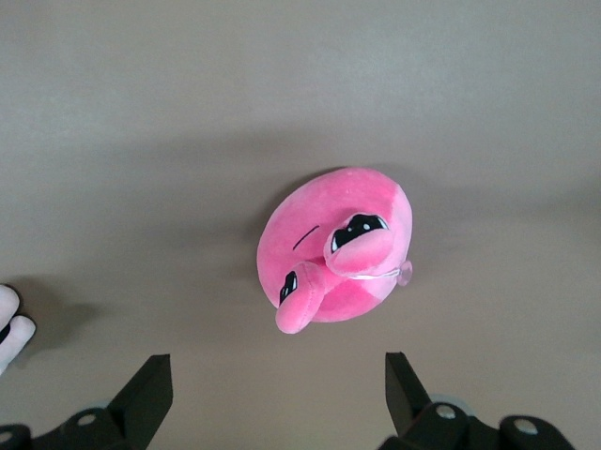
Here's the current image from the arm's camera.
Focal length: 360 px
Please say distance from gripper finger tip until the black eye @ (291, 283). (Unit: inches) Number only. 5.7
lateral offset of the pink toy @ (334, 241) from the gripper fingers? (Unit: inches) right 1.5
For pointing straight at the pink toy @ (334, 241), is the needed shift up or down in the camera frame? up
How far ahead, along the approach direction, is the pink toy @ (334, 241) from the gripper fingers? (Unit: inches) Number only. 5.5
